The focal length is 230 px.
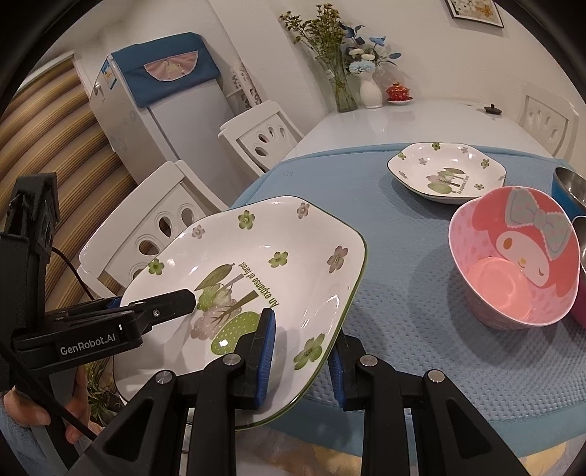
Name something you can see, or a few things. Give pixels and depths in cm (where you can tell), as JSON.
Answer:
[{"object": "large flowered plate", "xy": [256, 278], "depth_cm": 15.9}, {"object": "smaller square floral plate", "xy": [447, 172], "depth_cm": 27.9}, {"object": "pink cartoon bowl", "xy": [513, 256]}]

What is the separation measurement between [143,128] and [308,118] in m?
0.730

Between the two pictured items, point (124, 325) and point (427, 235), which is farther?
point (427, 235)

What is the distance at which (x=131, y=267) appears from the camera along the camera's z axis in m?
0.358

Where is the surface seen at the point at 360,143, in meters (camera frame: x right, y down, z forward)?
(0.161, -0.288, 0.492)

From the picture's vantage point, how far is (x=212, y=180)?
3.372 ft

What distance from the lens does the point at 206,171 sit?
38.94 inches

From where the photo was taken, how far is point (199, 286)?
169 millimetres

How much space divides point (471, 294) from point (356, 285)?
10.0 cm

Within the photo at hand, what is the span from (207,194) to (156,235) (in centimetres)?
16.7

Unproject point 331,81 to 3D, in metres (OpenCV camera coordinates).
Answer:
(0.152, -0.753, 0.723)

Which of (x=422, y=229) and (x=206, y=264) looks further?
(x=422, y=229)

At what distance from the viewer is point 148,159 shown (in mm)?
844

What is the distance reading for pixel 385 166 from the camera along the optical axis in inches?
13.78

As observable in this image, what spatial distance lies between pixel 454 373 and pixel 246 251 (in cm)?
19.7

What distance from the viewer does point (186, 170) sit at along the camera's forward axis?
470 mm

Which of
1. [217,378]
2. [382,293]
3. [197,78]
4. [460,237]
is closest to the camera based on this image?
[217,378]

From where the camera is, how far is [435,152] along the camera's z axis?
0.302m
